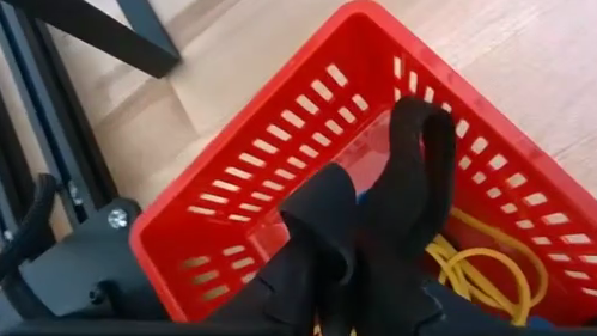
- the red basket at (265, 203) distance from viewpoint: 170 millimeters
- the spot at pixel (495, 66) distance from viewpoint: 153 millimeters
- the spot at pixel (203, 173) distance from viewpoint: 131 millimeters
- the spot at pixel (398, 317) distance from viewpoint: 65 millimeters
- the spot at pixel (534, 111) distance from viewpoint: 147 millimeters
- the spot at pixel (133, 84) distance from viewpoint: 216 millimeters
